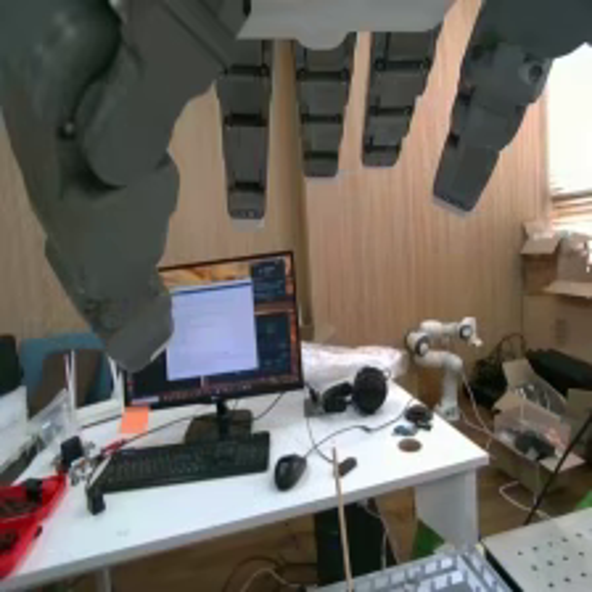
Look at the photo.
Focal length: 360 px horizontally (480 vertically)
Q: Give me the depth of the monitor at [212, 331].
A: About 111 centimeters
Q: Estimate how far from the lens the spot at pixel [458, 352] is.
A: About 305 centimeters
Q: How much distance separates the camera from the spot at pixel [257, 537]?
A: About 185 centimeters
